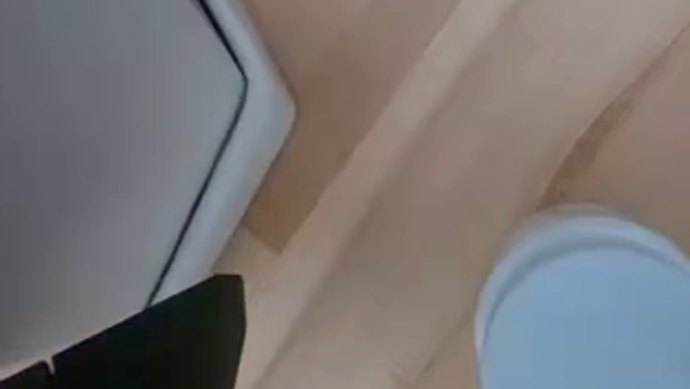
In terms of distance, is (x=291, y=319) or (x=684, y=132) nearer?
(x=684, y=132)

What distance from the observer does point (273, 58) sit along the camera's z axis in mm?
180

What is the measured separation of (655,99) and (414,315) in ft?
0.25

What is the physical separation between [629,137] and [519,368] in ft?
0.27

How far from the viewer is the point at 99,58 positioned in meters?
0.11

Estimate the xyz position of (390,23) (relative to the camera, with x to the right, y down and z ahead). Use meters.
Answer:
(0.011, -0.042, 0.173)

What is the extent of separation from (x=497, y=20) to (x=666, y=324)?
0.09 m

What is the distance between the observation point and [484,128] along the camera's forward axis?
170mm

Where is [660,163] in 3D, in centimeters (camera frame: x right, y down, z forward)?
(7.4, -0.7, 16.1)

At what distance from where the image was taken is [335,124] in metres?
0.18

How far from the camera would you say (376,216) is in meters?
0.18

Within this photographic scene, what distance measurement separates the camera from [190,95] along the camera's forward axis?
0.14m

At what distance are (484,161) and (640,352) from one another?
0.260 ft

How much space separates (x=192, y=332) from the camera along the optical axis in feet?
0.30

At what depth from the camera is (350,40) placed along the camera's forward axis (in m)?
0.18

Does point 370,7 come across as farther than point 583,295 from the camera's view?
Yes

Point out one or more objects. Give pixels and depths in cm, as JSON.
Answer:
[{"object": "white pill bottle", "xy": [605, 348], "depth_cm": 9.8}]

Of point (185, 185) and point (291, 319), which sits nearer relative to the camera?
point (185, 185)
